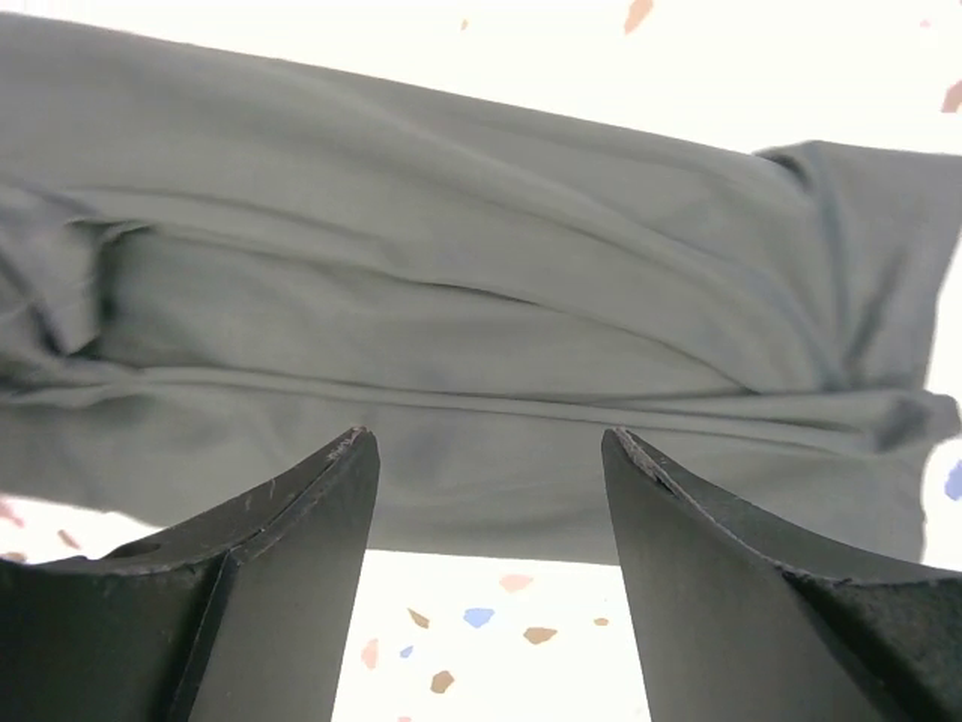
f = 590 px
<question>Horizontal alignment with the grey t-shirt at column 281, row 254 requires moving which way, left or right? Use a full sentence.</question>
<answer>For alignment with the grey t-shirt at column 281, row 254, the direction of travel is left.</answer>
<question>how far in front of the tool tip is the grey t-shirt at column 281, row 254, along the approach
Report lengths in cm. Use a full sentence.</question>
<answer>Along where the gripper points, the separation between its tips and the grey t-shirt at column 281, row 254 is 12.5 cm.</answer>
